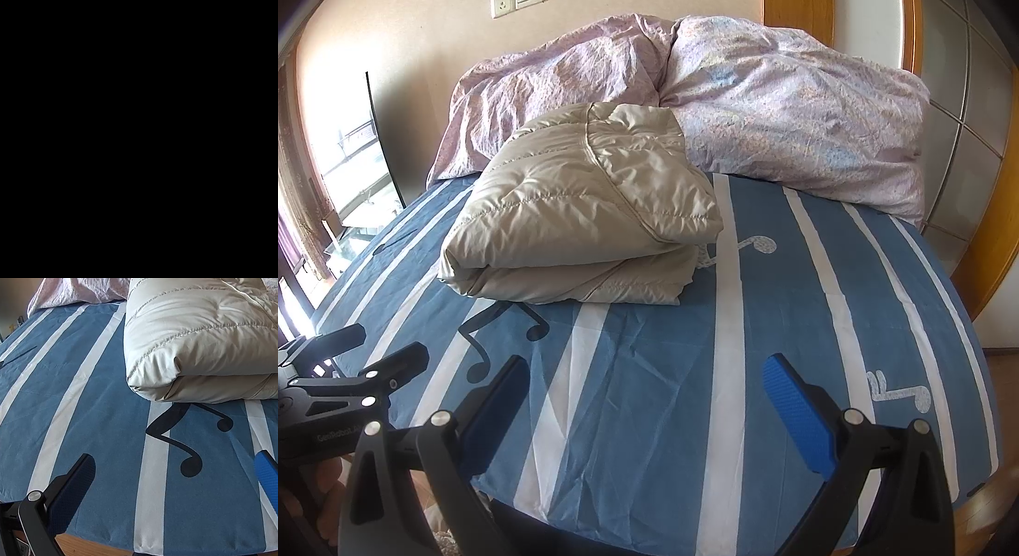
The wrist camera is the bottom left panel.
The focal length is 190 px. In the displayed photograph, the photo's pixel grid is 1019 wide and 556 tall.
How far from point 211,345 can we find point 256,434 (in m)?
0.130

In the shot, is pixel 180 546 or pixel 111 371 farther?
pixel 111 371

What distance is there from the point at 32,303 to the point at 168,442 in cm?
63.6

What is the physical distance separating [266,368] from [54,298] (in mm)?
590

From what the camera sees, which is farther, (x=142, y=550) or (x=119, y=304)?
(x=119, y=304)

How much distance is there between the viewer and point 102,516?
17.2 centimetres

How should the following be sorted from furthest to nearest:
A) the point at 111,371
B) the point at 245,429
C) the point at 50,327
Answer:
the point at 50,327 > the point at 111,371 > the point at 245,429

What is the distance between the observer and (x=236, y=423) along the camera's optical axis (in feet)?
0.719

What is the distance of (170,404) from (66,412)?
0.461 ft

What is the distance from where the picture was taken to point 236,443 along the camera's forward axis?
203mm

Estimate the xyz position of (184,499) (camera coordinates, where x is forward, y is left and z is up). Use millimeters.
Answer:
(175, -42, -83)

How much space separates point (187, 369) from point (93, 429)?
134 mm

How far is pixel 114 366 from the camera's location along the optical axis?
0.980 feet

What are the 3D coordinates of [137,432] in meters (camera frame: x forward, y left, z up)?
(0.226, 0.003, -0.018)

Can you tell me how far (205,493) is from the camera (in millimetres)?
176

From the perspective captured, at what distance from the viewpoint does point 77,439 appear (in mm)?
226

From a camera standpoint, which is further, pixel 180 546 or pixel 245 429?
pixel 245 429

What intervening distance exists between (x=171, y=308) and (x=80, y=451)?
19.3cm

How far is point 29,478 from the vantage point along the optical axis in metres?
0.198

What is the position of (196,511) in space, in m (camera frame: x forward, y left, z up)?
(0.166, -0.052, -0.094)

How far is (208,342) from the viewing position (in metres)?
0.158

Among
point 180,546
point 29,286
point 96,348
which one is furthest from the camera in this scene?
point 29,286

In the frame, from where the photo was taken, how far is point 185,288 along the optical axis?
207 mm
